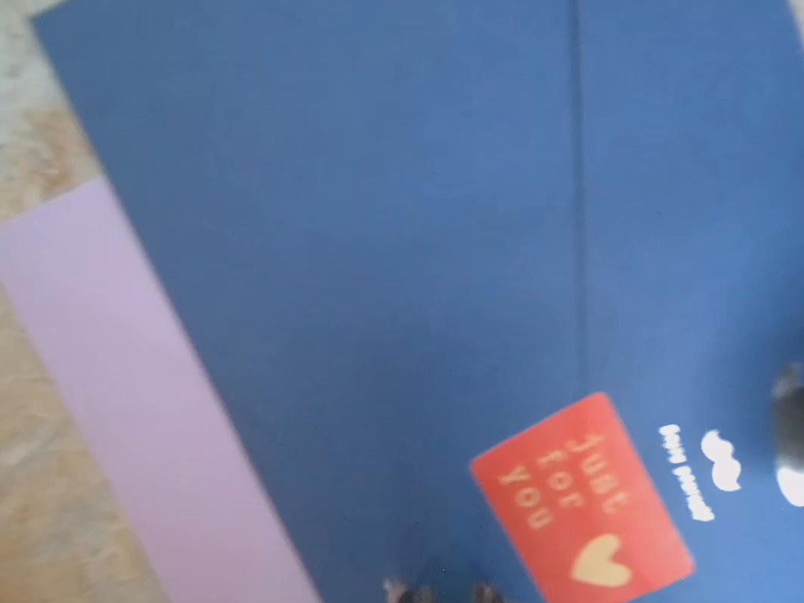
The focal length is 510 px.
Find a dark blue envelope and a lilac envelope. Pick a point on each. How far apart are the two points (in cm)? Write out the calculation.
Dark blue envelope: at (374, 196), depth ≈ 8.8 cm
Lilac envelope: at (121, 330), depth ≈ 8.9 cm
Offset across the image ≈ 4.9 cm
Depth offset = 8.9 − 8.8 = 0.1 cm
Straight-line distance = √(offset across the image² + depth offset²) = √(4.9² + 0.1²) = 4.9 cm
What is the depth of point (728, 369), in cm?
9.1
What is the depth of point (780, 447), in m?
0.09
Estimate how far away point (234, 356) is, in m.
0.09
